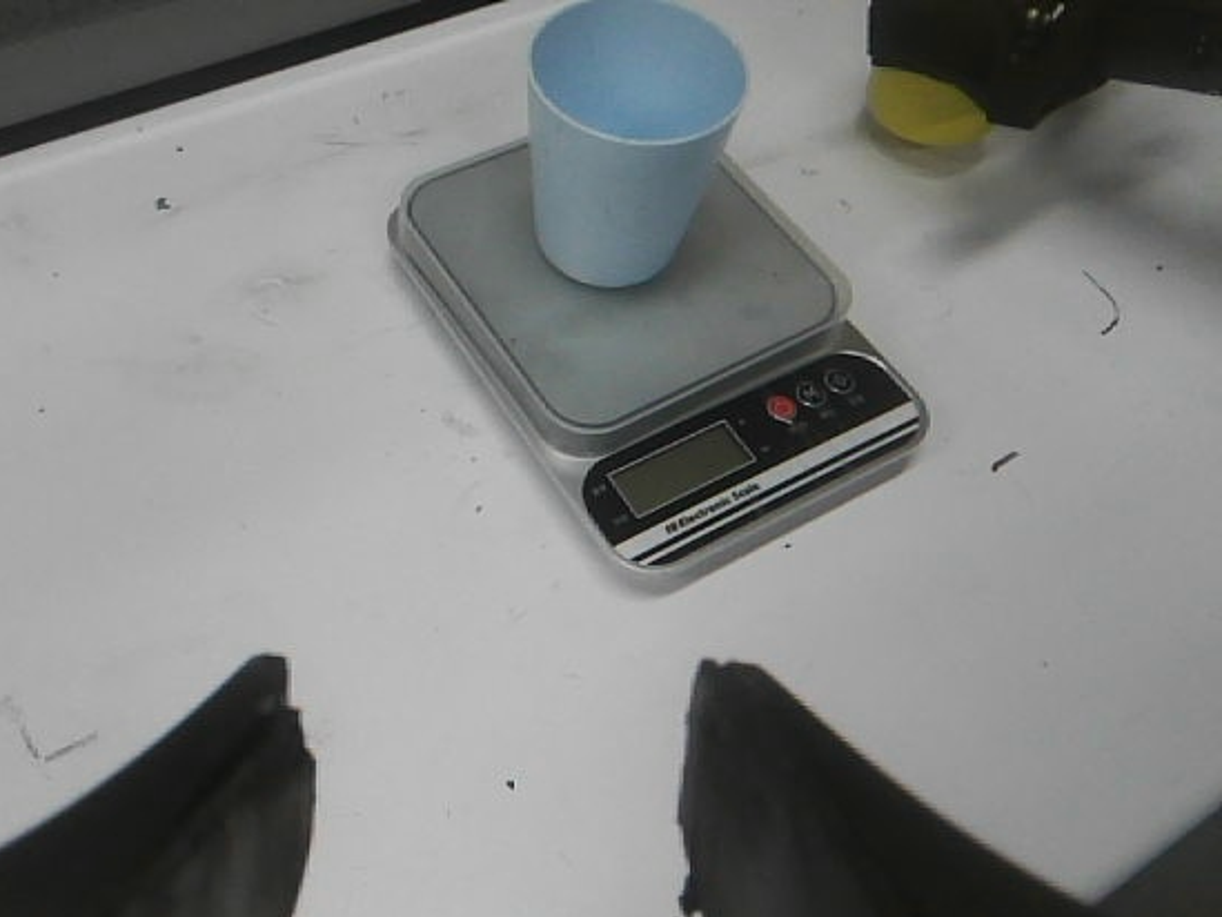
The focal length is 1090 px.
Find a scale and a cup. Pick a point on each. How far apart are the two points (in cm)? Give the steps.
Scale: pixel (704, 406), depth ≈ 41.8 cm
Cup: pixel (635, 79), depth ≈ 40.9 cm
Difference in the image plane ≈ 12.4 cm
Depth difference = 41.8 − 40.9 = 0.9 cm
Straight-line distance = √(difference in the image plane² + depth difference²) = √(12.4² + 0.9²) = 12.4 cm
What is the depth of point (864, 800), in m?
0.088
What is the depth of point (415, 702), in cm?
37.2
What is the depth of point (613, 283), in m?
0.423
